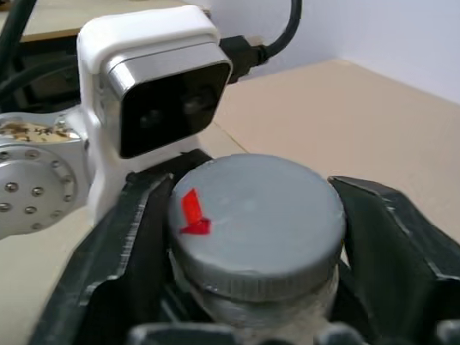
depth from camera for the grey ribbed lid located at column 257, row 220
roughly 3.3 inches
Could you tell me the width of the grey ribbed lid located at column 257, row 220?
roughly 1.7 inches
